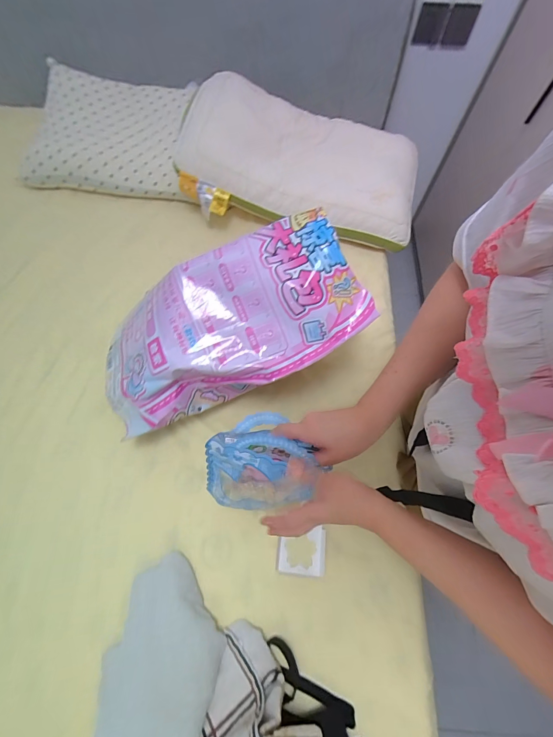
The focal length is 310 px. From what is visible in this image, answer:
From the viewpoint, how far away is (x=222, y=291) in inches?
20.16

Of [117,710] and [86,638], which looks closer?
[117,710]

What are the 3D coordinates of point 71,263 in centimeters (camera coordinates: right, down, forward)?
(-55.8, -28.5, 84.0)

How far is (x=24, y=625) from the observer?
1.771 ft

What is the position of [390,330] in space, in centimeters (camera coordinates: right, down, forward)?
(28.8, -9.6, 77.8)

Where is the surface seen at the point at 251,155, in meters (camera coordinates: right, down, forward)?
(-0.067, -0.566, 0.819)

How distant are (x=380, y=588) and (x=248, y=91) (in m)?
1.222

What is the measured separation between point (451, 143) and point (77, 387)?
60.69 inches

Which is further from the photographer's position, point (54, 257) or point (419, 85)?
point (419, 85)

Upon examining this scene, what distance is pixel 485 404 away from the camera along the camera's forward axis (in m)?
0.247

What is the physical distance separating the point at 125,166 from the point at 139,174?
46 millimetres

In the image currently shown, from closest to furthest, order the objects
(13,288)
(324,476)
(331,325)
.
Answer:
(324,476) < (331,325) < (13,288)

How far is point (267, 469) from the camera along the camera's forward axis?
416mm

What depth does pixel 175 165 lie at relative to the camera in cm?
79.8

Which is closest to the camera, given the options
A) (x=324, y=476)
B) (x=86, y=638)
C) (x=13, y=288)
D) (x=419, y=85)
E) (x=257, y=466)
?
(x=324, y=476)

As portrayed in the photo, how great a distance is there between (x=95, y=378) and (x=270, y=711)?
670 millimetres

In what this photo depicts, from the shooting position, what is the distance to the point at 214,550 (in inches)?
21.89

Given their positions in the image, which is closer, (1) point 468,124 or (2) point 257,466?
(2) point 257,466

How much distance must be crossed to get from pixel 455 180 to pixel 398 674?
1603 mm

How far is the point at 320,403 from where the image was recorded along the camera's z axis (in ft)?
2.332

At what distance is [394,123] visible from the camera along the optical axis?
107.1 centimetres

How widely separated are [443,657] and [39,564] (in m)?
1.283

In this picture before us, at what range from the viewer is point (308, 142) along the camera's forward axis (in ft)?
2.963
